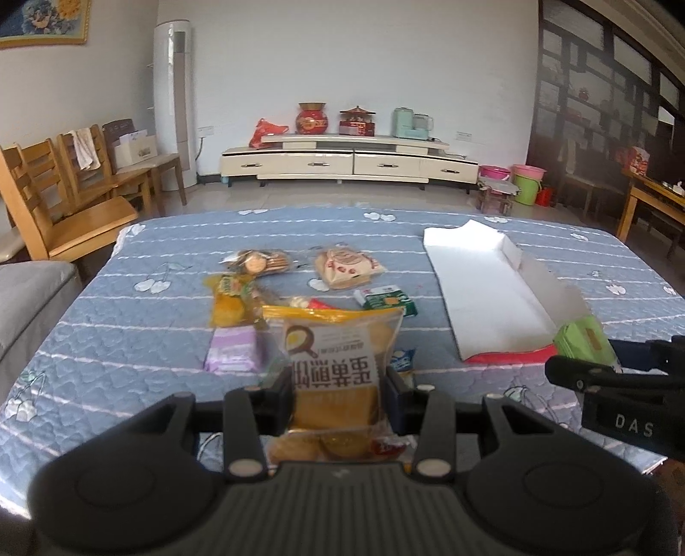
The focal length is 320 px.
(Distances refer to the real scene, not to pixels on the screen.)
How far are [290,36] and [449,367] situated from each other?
286.4 cm

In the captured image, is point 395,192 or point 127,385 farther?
point 395,192

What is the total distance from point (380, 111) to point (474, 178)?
3.287ft

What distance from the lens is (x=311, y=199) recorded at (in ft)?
7.607

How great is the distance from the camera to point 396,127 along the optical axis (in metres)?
2.406

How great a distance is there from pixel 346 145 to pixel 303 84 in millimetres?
672

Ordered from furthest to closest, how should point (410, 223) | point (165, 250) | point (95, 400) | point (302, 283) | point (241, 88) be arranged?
1. point (241, 88)
2. point (410, 223)
3. point (165, 250)
4. point (302, 283)
5. point (95, 400)

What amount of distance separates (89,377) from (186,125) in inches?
109.82

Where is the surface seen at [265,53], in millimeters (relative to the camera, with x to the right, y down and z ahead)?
(-636, -2082, 2059)

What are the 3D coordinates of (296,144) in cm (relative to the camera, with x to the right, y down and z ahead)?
(-36.4, -128.4, 241.5)

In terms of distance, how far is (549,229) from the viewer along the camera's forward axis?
2.239ft

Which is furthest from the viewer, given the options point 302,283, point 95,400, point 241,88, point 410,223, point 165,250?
point 241,88

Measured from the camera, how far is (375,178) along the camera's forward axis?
252.6 centimetres

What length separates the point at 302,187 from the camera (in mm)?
2542

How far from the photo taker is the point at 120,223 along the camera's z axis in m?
0.821

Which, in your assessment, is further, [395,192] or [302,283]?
[395,192]

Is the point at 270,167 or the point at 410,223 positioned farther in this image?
the point at 270,167

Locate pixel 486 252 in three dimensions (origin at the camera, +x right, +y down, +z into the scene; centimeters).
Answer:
(26.4, -8.7, 53.7)

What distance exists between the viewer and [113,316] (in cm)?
35.7

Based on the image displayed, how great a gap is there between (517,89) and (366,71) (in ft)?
4.718

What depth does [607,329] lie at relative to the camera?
0.361 meters

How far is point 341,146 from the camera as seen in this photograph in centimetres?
243.6

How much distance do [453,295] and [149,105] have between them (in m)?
2.981
